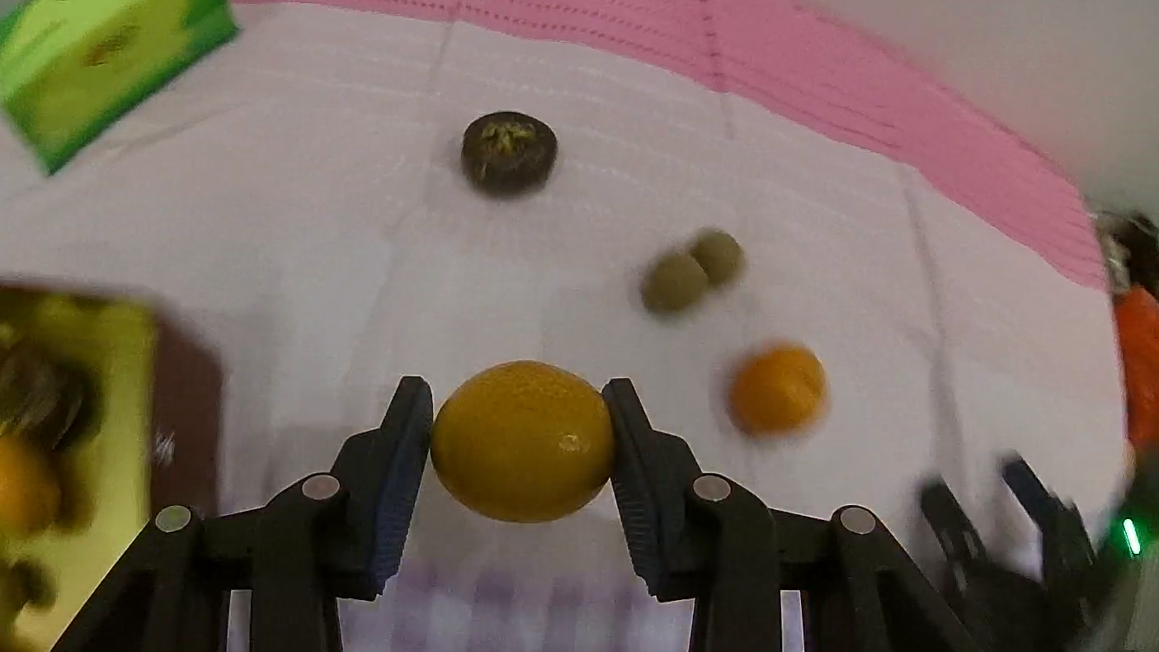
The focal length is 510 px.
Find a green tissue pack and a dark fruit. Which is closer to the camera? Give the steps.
Green tissue pack: pixel (112, 39), depth ≈ 16.7 cm
Dark fruit: pixel (510, 156), depth ≈ 19.9 cm
Compare the depths: 16.7 < 19.9
Closer: green tissue pack
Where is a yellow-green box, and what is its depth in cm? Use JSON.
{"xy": [124, 443], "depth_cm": 10.2}
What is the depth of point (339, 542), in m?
0.068
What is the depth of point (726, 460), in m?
0.178
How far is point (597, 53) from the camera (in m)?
0.259
